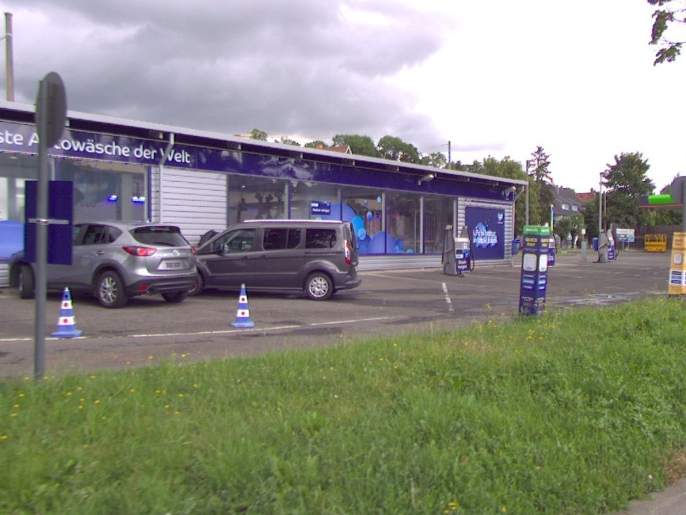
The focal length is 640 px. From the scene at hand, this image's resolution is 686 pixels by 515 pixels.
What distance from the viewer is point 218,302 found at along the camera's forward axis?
1324 cm

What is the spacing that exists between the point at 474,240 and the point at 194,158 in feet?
49.4

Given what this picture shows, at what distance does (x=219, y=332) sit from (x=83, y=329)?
6.25 feet

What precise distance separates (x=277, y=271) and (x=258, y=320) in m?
4.08

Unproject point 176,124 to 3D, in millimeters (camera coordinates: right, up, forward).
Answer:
(-4399, 3391, 16912)

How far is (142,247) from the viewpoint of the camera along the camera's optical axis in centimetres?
1187

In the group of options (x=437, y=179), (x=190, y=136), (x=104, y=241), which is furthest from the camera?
(x=437, y=179)

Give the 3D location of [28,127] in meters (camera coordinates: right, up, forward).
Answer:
(-7.32, 2.89, 14.87)

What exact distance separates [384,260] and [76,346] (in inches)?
679

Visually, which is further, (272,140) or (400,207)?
(400,207)

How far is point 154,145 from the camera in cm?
1719

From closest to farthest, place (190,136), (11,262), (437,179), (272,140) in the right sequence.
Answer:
(11,262), (190,136), (272,140), (437,179)

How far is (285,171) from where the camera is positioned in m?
20.7

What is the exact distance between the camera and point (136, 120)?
16.0 meters

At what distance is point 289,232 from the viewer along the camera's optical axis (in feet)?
48.0

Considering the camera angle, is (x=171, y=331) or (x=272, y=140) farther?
(x=272, y=140)

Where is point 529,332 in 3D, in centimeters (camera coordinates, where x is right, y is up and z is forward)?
(230, -88, 787)

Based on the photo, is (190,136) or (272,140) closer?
(190,136)

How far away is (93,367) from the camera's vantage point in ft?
22.4

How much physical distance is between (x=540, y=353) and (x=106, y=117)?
41.9 feet

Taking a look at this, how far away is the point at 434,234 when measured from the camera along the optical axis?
30138 millimetres

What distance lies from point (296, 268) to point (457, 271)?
11171mm

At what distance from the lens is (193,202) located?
18.2m
